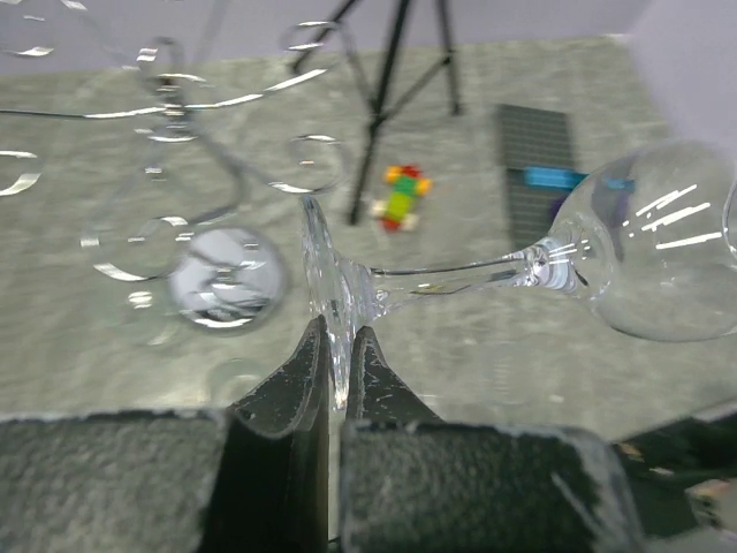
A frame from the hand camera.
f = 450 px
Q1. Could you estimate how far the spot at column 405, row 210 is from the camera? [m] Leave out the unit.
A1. 0.621

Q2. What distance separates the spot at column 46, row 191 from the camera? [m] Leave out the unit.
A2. 0.589

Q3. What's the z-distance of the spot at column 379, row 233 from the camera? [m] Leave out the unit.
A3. 0.651

